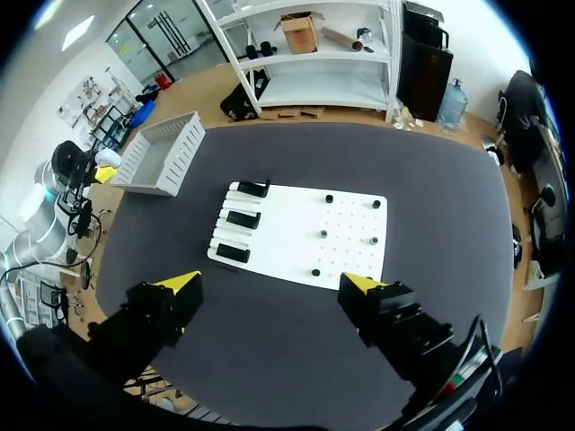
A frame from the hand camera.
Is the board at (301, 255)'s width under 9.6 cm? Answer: no
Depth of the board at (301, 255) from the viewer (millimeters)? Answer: That's 287 mm.
